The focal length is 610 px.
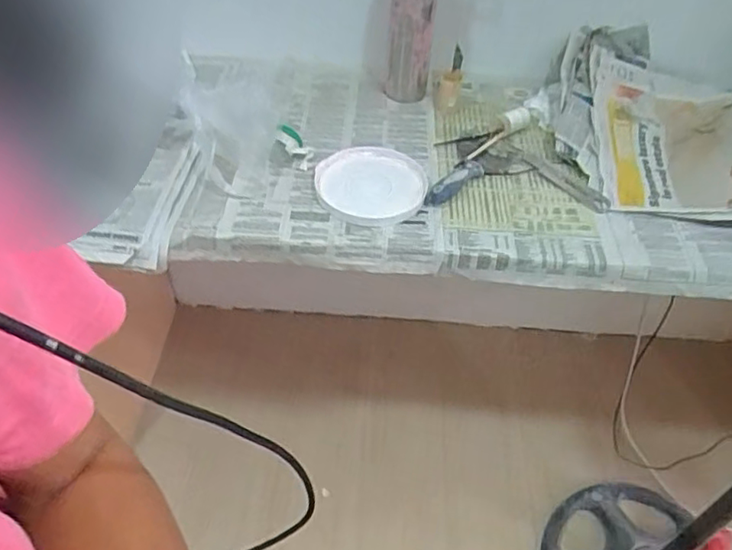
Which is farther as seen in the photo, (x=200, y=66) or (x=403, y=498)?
(x=403, y=498)

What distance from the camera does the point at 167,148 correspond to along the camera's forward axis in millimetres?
970

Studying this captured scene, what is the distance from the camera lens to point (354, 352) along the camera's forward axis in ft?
5.535

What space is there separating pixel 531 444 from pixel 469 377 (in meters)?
0.277

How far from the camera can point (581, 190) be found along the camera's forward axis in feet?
3.246

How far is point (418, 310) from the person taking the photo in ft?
5.817

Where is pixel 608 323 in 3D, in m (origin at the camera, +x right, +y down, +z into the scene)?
(0.703, 0.139, 1.767)

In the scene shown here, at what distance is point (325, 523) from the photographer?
1.389m

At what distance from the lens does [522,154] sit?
103.2 centimetres

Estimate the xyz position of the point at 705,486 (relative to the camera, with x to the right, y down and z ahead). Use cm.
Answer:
(75.3, 46.9, 136.0)

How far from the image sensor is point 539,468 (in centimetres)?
148.2

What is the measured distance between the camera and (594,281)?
89.3 centimetres

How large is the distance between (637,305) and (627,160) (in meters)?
0.863

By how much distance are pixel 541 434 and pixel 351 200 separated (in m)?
0.926

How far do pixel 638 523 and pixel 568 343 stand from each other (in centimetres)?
53.5

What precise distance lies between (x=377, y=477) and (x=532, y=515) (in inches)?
14.52

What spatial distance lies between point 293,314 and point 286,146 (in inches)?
34.03

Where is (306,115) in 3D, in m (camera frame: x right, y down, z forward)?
(-0.105, -0.279, 1.057)

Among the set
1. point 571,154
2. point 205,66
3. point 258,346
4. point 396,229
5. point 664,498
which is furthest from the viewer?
point 258,346

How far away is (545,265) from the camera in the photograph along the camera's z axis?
87.9 cm

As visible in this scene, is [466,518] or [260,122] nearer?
[260,122]

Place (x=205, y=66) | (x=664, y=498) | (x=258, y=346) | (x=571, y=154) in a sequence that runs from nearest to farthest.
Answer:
(x=571, y=154), (x=205, y=66), (x=664, y=498), (x=258, y=346)

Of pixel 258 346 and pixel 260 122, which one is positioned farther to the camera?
pixel 258 346
